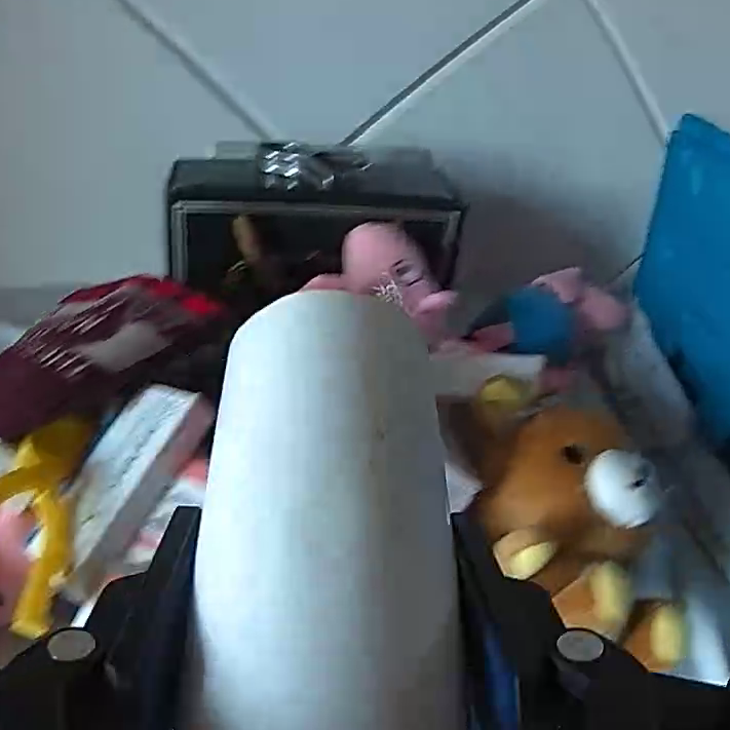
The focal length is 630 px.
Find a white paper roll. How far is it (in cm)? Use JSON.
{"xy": [327, 575], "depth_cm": 8.3}
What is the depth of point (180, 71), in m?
0.615
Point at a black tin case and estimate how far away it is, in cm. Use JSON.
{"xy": [316, 226], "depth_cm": 54.7}
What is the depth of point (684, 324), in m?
0.485
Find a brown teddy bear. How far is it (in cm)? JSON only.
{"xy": [578, 513], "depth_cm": 30.7}
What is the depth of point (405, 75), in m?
0.656
